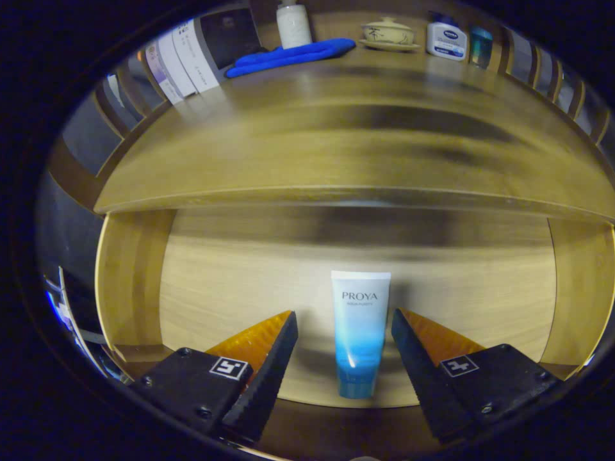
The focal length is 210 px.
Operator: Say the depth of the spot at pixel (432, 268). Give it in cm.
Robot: ~14.5 cm
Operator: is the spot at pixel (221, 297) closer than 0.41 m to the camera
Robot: yes
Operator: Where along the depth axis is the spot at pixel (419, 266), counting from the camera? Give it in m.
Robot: ~0.149 m
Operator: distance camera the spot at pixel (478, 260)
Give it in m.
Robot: ~0.133 m
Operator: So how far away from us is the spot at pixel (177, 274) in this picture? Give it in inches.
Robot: ~8.7 in
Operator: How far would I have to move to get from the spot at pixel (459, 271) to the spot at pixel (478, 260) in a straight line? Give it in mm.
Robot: ~25 mm
